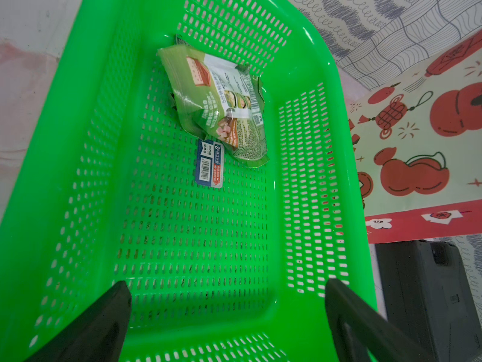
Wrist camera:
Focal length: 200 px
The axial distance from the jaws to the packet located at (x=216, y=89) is 14.6 cm.
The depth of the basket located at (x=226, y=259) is 22.4 cm.
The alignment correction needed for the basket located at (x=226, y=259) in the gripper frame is 0.1 cm to the left and 9.0 cm down.
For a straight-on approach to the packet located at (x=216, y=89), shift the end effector 1.1 cm to the left and 7.0 cm up.
